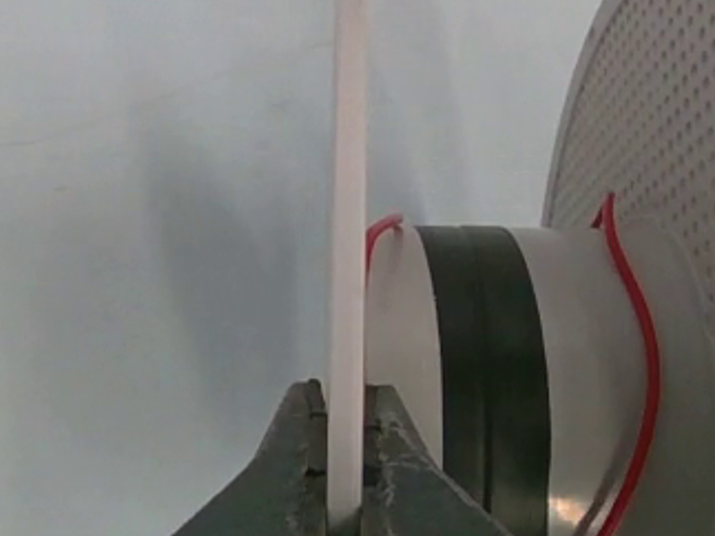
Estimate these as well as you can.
**Quick one: the spot at pixel (707, 517) nearer the lens than the spot at pixel (565, 244)?**
yes

**Let me know the depth of the spot at pixel (353, 530). [mm] Number only.**
88

**Now determine: the spot at pixel (618, 457) or the spot at pixel (156, 23), which is farther from the camera?**
spot at pixel (156, 23)

